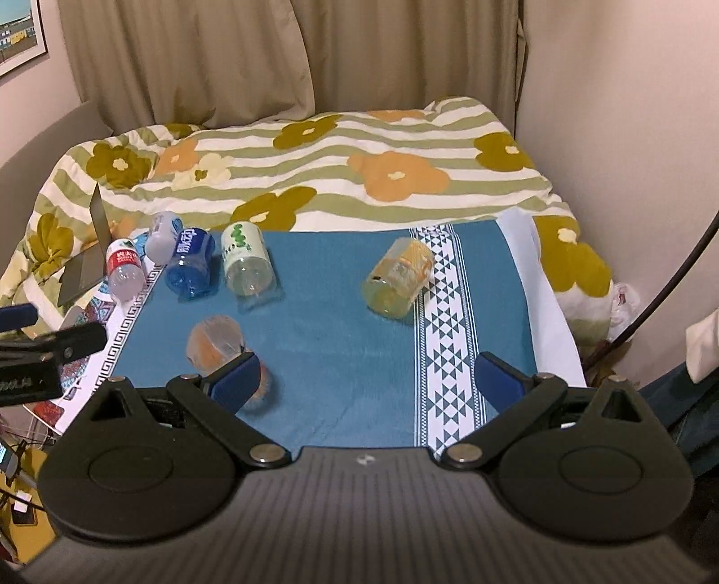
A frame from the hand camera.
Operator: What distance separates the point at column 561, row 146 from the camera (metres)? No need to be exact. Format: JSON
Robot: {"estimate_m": 0.91}
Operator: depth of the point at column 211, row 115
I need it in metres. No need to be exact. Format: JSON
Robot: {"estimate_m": 1.49}
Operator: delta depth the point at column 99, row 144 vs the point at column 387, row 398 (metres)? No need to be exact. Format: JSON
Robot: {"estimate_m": 0.73}
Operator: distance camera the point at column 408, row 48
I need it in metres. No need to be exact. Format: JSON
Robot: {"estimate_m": 1.18}
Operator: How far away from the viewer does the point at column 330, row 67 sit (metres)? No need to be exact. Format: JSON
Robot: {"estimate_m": 1.26}
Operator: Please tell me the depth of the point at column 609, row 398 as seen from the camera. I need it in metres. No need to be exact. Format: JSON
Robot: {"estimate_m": 0.07}
